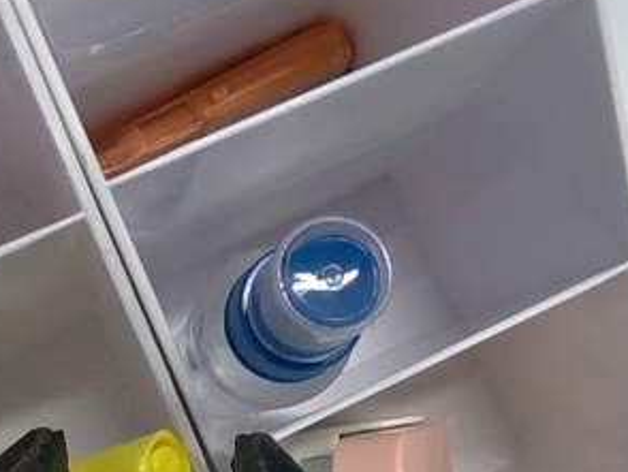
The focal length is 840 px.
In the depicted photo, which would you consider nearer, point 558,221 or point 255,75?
point 558,221

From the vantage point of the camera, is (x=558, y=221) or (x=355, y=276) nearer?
(x=355, y=276)

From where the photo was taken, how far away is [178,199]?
0.536 feet

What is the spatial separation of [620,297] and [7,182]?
0.157 metres

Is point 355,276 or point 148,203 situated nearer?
point 355,276

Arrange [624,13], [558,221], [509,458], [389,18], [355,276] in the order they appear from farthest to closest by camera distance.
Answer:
[624,13] → [509,458] → [389,18] → [558,221] → [355,276]

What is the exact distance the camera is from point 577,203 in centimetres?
18.4

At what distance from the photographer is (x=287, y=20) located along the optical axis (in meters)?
0.232

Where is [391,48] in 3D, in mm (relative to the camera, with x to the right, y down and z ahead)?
(19, -47, 228)

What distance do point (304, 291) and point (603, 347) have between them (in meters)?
0.102

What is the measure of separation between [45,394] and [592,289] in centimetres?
14.3

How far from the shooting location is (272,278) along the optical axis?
12.0cm

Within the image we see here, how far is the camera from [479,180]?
21.6 cm

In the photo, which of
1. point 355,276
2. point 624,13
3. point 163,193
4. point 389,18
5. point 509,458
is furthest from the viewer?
point 624,13

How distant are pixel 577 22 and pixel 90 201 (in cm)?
9.5

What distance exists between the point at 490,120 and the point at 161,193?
85 mm

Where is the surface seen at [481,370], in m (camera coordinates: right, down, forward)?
(0.049, 0.040, 0.254)

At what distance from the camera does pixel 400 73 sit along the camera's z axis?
15.7 cm

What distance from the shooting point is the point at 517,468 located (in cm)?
24.4

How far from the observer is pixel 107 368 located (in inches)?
9.13

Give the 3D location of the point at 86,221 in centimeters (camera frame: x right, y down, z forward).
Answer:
(-3.6, -0.3, 13.1)

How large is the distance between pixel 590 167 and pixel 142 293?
0.308 feet

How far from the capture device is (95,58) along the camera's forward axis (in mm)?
194
